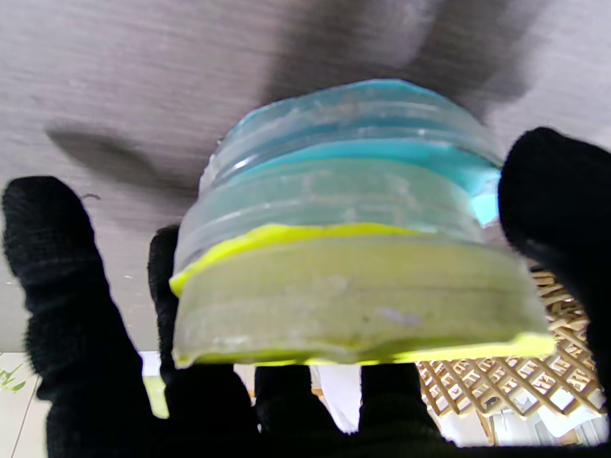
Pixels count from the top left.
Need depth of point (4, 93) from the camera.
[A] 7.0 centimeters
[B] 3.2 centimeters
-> [A] 7.0 centimeters
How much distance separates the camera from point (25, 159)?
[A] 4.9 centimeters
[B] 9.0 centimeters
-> [B] 9.0 centimeters
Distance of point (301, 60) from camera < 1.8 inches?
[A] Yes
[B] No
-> [B] No
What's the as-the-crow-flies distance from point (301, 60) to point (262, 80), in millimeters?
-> 9 millimeters.
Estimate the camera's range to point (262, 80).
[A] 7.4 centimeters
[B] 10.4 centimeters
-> [A] 7.4 centimeters
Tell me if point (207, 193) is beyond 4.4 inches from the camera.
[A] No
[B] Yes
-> [A] No
